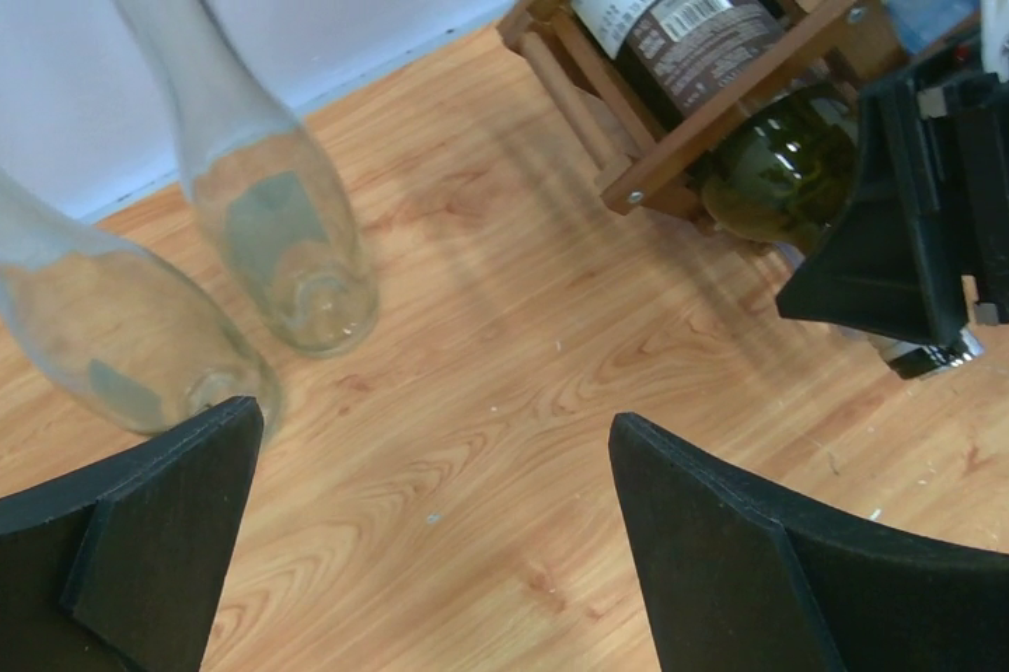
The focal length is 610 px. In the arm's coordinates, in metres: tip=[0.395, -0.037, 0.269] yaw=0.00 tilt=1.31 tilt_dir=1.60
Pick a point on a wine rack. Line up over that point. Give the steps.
Wine rack: at (838, 38)
Where the gripper would land: (477, 544)
Offset right in the image ≈ 0.157 m
Offset up in the image ≈ 0.170 m
Image right, in the arm's axes = (cos(yaw), sin(yaw)) = (cos(0.00), sin(0.00)) = (1.000, 0.000)
Image up, in the arm's axes = (-sin(yaw), cos(yaw)) = (0.000, 1.000)
Move = offset right × image right + offset up × image up = 0.157 × (1.000, 0.000) + 0.170 × (0.000, 1.000) = (0.157, 0.170) m
New position = tip + move = (0.395, -0.037) + (0.157, 0.170) = (0.552, 0.133) m
Length of the move = √(0.157² + 0.170²) = 0.231 m
Lined up already (within 0.02 m)? 0.231 ≥ 0.02, so no
